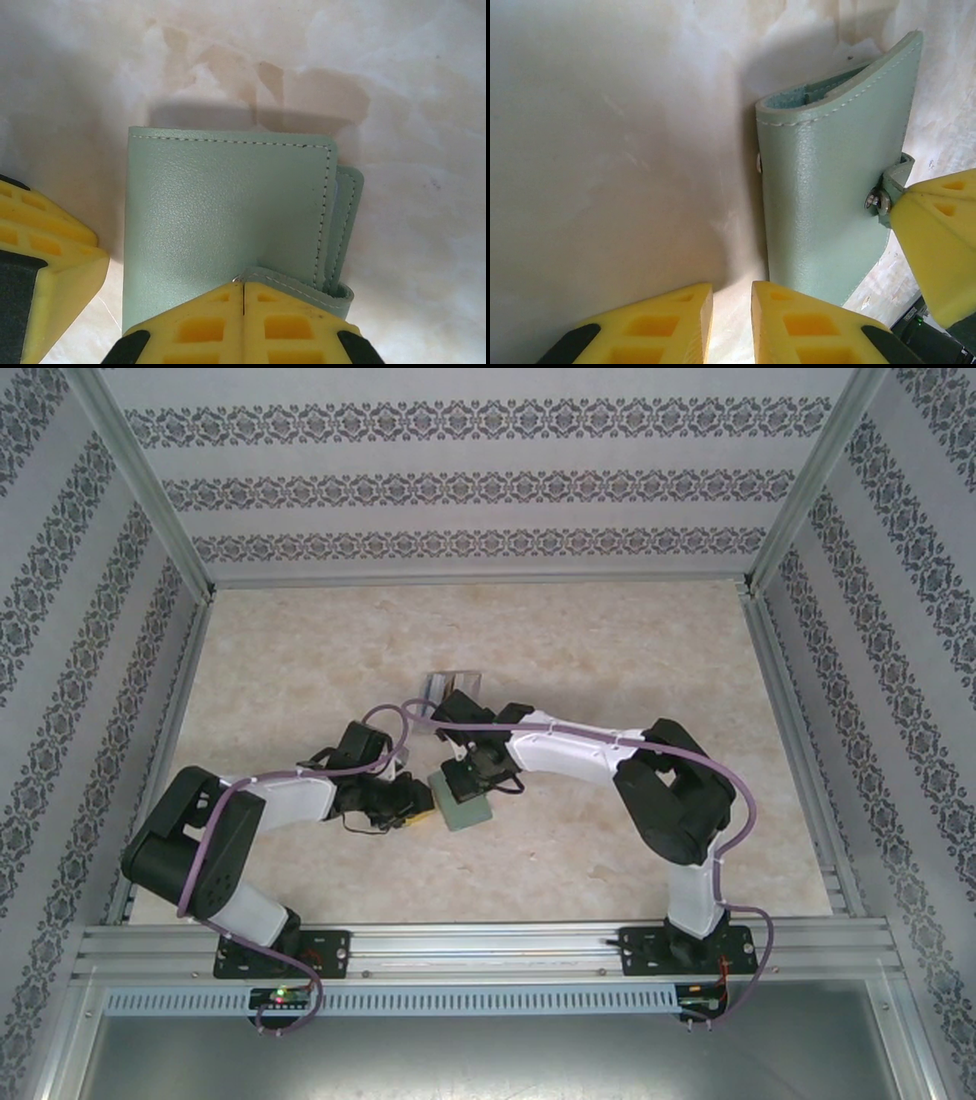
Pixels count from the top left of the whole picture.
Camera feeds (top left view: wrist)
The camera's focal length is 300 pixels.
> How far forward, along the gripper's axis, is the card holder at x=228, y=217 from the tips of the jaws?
13 mm
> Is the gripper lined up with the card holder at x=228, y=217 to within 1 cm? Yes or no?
no
